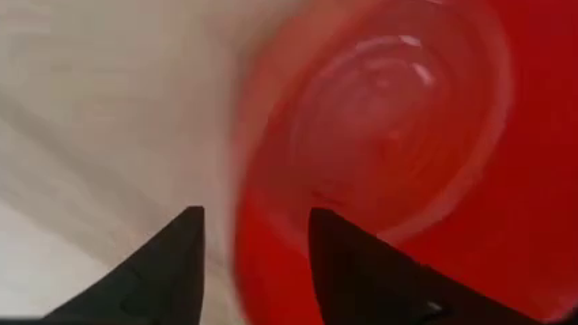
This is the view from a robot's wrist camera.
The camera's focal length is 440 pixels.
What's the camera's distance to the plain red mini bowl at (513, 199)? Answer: 140mm
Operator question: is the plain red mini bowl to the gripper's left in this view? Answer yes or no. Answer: no
